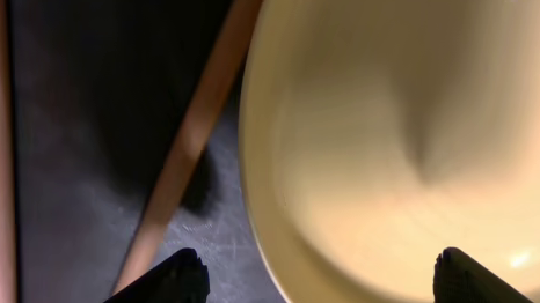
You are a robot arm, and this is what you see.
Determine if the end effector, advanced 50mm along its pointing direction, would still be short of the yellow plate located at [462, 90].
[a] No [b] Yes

a

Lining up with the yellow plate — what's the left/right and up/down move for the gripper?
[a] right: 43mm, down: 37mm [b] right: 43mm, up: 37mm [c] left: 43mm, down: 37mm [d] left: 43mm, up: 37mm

b

